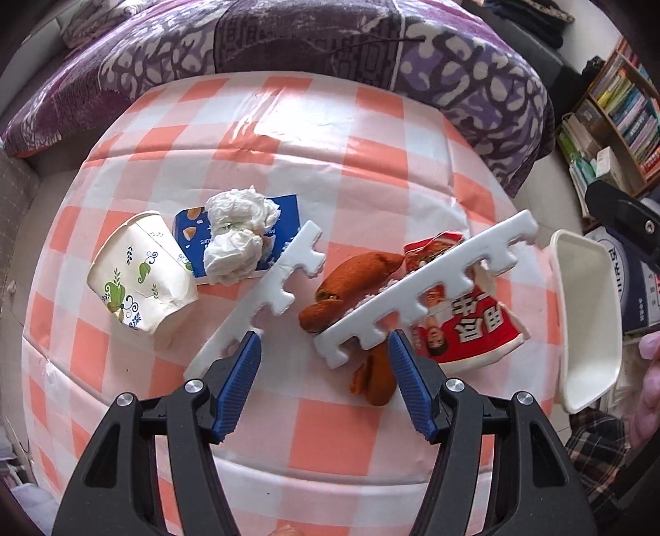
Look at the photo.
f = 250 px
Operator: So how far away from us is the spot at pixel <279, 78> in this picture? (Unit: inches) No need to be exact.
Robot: Approximately 10 inches.
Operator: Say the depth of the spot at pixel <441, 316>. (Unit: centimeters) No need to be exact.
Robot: Approximately 14 centimeters.
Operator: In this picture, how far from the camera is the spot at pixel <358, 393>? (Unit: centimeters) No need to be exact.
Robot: Approximately 15 centimeters.
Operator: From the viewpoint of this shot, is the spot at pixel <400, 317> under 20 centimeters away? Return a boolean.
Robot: True
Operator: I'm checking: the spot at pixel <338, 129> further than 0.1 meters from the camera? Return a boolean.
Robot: True
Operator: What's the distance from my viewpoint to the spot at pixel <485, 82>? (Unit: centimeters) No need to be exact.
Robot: Approximately 23 centimeters.
